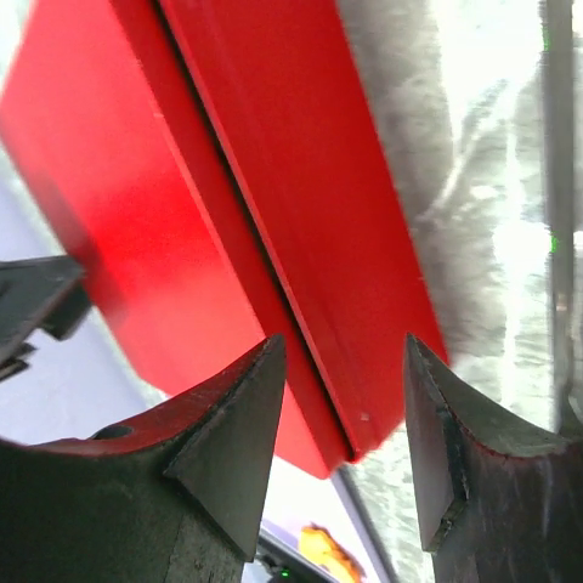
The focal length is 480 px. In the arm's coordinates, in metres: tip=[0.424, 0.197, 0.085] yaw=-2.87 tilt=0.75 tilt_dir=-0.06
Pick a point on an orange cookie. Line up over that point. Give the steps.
Orange cookie: at (327, 553)
Where the gripper would land: (461, 257)
Error right in the image ≈ -0.088 m
Error up in the image ≈ -0.370 m
Image right, in the arm's axes = (cos(yaw), sin(yaw)) = (cos(-2.87), sin(-2.87)) = (-0.963, -0.268)
Image up, in the arm's axes = (-sin(yaw), cos(yaw)) = (0.268, -0.963)
Move = error right * image right + error up * image up = -0.088 * (-0.963, -0.268) + (-0.370) * (0.268, -0.963) = (-0.014, 0.380) m
Target = tip + move = (0.424, 0.197) + (-0.014, 0.380) = (0.410, 0.577) m
Distance to move = sqrt((-0.014)^2 + 0.380^2) = 0.380 m
Lined up before moving (within 0.02 m)? 0.380 >= 0.02, so no
